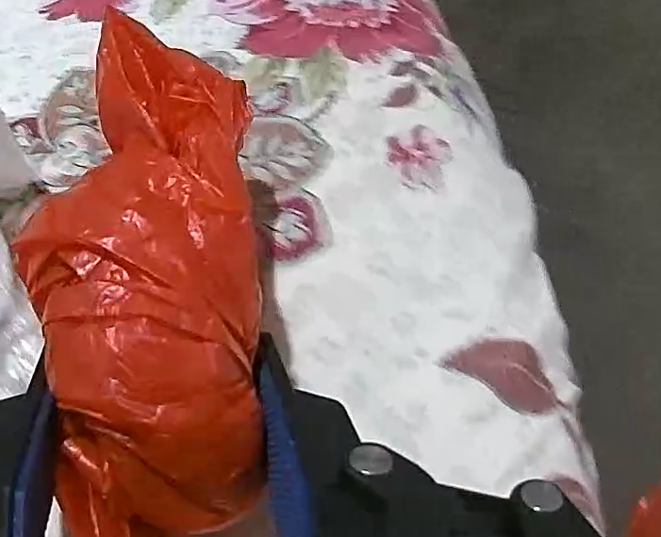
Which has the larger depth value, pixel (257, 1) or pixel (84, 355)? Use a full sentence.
Checking pixel (257, 1) against pixel (84, 355), the farther from the camera turns out to be pixel (257, 1).

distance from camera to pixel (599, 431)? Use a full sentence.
Pixel (599, 431) is at a depth of 27.1 inches.

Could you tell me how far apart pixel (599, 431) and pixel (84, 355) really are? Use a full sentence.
The vector from pixel (599, 431) to pixel (84, 355) has a length of 29.6 inches.

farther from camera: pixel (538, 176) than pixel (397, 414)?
yes

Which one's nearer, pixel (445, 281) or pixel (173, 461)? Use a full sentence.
Pixel (445, 281) and pixel (173, 461) differ in depth, and the closer of them is pixel (173, 461).

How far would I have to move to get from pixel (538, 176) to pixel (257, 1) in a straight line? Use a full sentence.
The distance of pixel (538, 176) from pixel (257, 1) is about 31.7 inches.

